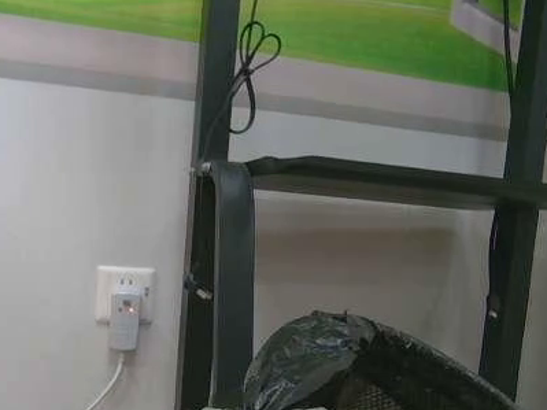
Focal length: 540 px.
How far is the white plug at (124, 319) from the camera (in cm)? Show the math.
Actual size ≈ 8.6 cm
Edge pixels: (122, 350), (126, 293)
Apparent size = √((126 − 122)² + (350 − 293)²) = 57 px
Distance = focal length × actual size ÷ apparent size = 540 × 8.6 ÷ 57 = 81.5 cm
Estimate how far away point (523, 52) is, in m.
0.842
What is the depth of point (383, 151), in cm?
91.0
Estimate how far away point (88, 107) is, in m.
0.782
